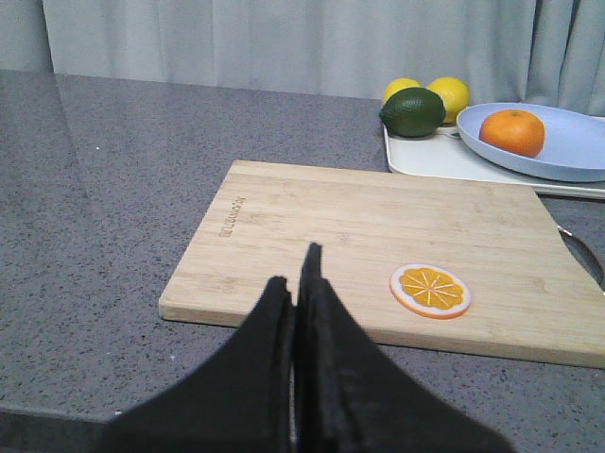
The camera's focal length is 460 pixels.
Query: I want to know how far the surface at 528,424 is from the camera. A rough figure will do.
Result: 28 centimeters
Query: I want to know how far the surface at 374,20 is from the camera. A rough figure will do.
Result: 75 centimeters
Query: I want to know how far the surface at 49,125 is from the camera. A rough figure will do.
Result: 64 centimeters
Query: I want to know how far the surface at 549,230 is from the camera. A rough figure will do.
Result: 43 centimeters
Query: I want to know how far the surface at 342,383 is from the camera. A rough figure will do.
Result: 7 centimeters
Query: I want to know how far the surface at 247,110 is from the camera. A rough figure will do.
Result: 73 centimeters
